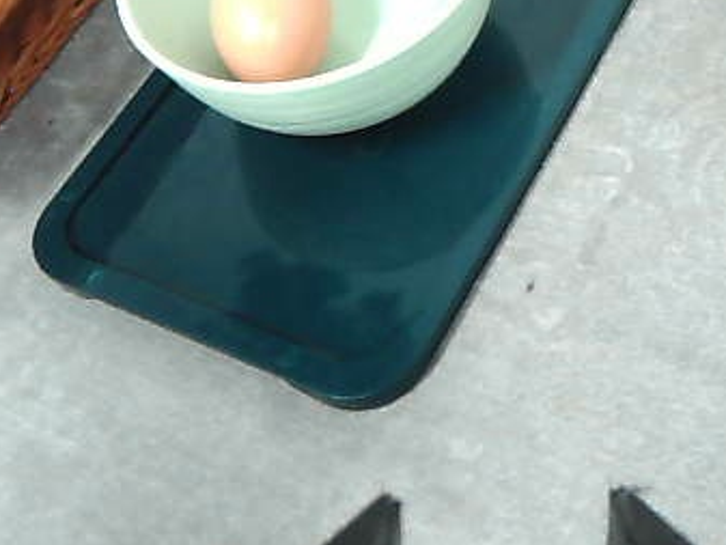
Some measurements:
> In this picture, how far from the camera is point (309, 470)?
Approximately 310 mm.
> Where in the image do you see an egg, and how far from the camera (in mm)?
(270, 11), 349 mm
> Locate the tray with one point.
(442, 188)
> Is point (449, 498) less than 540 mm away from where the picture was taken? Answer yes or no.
Yes.
